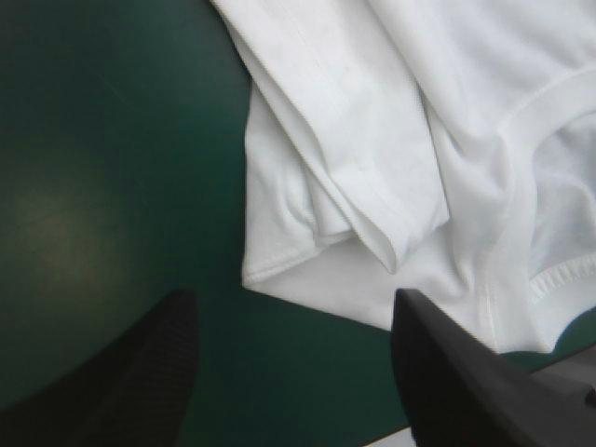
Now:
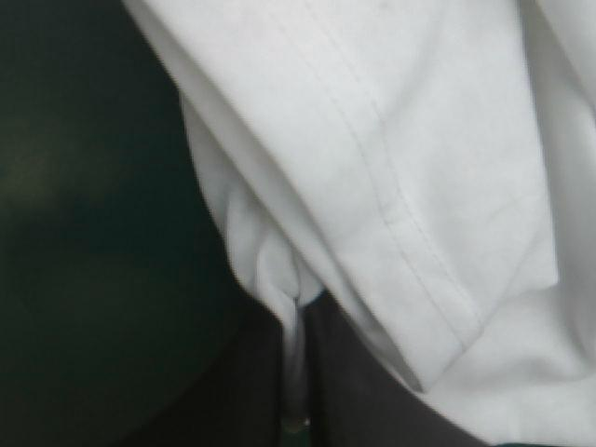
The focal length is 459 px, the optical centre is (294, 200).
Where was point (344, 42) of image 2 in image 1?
[327, 81]
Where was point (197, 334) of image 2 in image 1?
[234, 228]
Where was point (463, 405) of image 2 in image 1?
[382, 313]
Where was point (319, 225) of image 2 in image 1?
[306, 160]
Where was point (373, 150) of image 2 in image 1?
[336, 130]
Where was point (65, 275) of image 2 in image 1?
[177, 178]
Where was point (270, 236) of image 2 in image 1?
[282, 170]
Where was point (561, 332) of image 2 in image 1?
[444, 276]
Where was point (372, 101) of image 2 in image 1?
[338, 108]
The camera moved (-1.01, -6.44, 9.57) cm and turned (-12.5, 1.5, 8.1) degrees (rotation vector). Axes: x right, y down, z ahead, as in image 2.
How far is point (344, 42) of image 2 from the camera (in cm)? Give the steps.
Same point in image 1: (327, 81)
Lens distortion: small
Corrected for the turn = (327, 81) rotated by (12.5, -1.5, -8.1) degrees = (291, -37)
Disparity in y = -37 − 42 = -79 px
Pixels from centre = -37 − 200 = -237 px
Depth = (focal length × move down − pixels from centre × move ahead) ÷ disparity = (459 × (-6.44) − (-237) × 9.57) ÷ (-79) = (-2955.96 − (-2268.09)) ÷ (-79) = -687.87 ÷ (-79) = 8.7 cm
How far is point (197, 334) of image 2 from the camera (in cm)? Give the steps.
Same point in image 1: (234, 228)
Lens distortion: small
Corrected for the turn = (234, 228) rotated by (12.5, -1.5, -8.1) degrees = (219, 137)
Disparity in y = 137 − 334 = -197 px
Pixels from centre = 137 − 200 = -63 px
Depth = (focal length × move down − pixels from centre × move ahead) ÷ disparity = (459 × (-6.44) − (-63) × 9.57) ÷ (-197) = (-2955.96 − (-602.91)) ÷ (-197) = -2353.05 ÷ (-197) = 11.9 cm
